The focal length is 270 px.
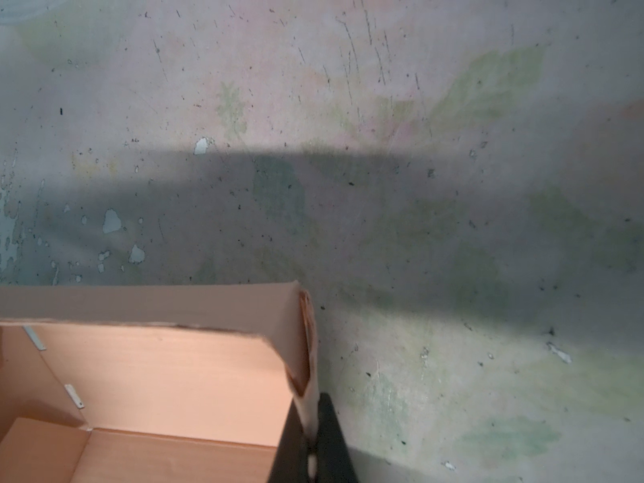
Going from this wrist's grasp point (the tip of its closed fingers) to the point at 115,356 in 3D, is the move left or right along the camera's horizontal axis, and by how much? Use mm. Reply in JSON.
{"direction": "left", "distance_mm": 100}

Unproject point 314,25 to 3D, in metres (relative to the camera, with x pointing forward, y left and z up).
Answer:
(0.161, 0.005, 0.116)

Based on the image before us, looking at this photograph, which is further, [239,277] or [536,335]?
[239,277]

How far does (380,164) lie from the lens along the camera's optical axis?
15.3 cm

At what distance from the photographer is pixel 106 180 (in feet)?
0.691

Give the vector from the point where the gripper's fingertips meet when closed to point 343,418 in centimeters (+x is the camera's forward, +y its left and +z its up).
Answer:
(7.0, -1.9, -4.7)

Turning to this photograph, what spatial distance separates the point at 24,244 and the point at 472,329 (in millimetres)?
374

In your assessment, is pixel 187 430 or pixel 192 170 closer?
pixel 187 430

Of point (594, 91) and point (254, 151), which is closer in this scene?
point (594, 91)

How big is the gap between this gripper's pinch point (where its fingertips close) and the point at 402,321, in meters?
0.079

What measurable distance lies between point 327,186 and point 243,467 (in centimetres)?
15.1

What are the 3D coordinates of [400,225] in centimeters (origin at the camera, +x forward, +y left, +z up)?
(15.1, -4.2, 0.8)

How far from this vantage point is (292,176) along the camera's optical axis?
0.167 meters

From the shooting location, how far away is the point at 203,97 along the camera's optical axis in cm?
18.3

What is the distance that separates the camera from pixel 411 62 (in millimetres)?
148

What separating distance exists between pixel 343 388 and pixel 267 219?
107 millimetres

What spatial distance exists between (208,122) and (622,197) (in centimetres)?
22.3

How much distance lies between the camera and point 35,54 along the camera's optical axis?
0.228m

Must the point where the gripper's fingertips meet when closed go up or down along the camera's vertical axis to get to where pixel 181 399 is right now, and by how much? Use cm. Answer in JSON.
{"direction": "down", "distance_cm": 2.5}

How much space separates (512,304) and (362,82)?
133 mm

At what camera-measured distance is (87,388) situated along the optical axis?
14.2 centimetres

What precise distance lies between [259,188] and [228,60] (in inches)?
3.19

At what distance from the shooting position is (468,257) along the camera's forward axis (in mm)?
143

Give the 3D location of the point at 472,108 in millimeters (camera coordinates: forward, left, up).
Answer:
(141, -74, 61)

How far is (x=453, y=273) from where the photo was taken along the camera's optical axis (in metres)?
0.145
